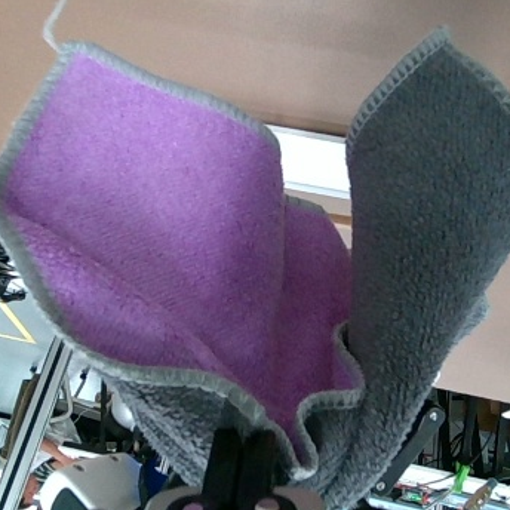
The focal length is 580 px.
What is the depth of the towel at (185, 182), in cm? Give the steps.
Actual span: about 14.6 cm
Edges: (34, 98), (460, 336)
Span in the image = sqrt((460 - 34)^2 + (336 - 98)^2) = 488 px
Distance from the camera = focal length * actual span / span in the image = 580 * 14.6 / 488 = 17.4 cm
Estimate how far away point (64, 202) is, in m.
0.172
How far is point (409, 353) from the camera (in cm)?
16.6
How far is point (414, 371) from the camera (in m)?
0.166
